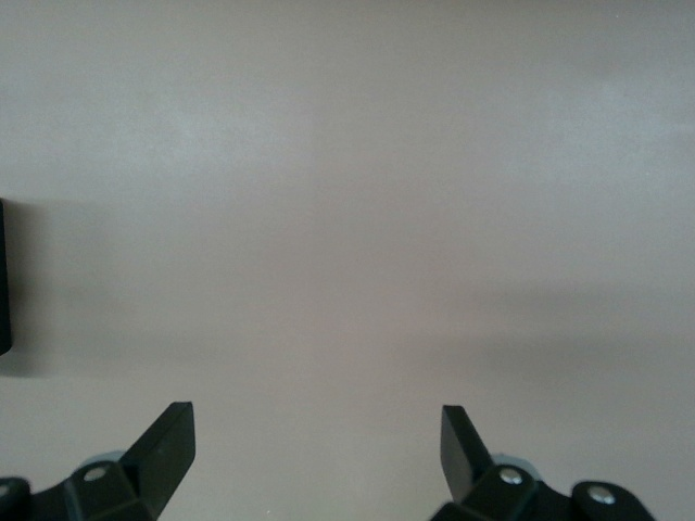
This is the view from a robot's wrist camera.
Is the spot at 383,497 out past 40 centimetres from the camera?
Yes
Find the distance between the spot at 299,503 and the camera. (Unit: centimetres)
61.5
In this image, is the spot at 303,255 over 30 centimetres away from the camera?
Yes
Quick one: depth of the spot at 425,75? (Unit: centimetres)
51.5
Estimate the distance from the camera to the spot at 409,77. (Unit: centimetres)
51.6
